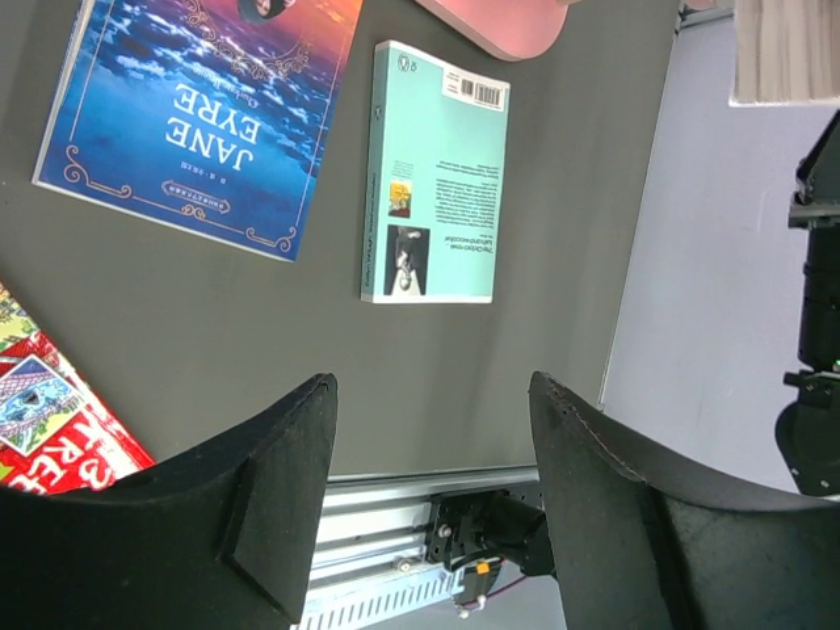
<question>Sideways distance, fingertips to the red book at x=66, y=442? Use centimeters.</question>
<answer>Left: 19.5 cm</answer>
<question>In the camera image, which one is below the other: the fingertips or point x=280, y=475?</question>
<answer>Point x=280, y=475</answer>
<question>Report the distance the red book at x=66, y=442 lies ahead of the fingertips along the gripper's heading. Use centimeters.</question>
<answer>4.0 cm</answer>
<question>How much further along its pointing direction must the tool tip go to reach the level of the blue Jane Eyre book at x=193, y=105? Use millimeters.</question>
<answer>191 mm</answer>
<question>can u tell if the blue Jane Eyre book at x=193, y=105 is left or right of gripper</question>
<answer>Left</answer>
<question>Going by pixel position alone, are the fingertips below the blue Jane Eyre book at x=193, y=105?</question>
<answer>Yes</answer>
